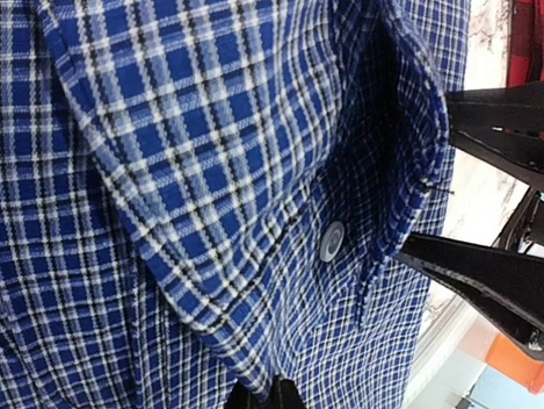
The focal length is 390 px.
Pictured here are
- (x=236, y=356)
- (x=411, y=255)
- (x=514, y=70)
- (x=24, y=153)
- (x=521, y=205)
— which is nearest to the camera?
(x=24, y=153)

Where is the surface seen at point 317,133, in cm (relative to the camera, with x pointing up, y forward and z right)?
(1.6, 8.8, 1.0)

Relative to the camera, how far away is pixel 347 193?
0.12m

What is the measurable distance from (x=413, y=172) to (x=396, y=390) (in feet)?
0.45

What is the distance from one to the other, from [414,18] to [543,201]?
1.333 feet

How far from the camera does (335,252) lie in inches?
4.79

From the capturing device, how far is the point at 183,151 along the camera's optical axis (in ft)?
0.22

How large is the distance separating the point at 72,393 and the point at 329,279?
0.08m

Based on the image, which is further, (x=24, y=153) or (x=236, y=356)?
(x=236, y=356)

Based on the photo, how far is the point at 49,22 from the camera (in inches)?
1.99

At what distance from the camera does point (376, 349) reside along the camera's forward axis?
162 mm

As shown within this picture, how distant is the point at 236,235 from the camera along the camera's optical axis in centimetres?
7.8

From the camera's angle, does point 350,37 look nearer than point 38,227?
No

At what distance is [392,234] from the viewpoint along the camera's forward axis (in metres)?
0.11

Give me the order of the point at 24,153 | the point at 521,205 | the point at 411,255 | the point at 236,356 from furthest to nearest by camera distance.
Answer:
the point at 521,205 → the point at 411,255 → the point at 236,356 → the point at 24,153

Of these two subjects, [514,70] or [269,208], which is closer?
[269,208]

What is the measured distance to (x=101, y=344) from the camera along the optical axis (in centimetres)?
8.4

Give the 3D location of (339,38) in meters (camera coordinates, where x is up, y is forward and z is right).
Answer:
(0.041, 0.090, 0.017)

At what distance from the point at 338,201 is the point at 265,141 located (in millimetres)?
46

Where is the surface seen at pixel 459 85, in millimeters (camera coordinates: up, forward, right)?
(48, 144, 78)

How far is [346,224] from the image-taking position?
0.397 feet

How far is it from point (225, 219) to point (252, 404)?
4.5cm

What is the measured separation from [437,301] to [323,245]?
0.19 meters
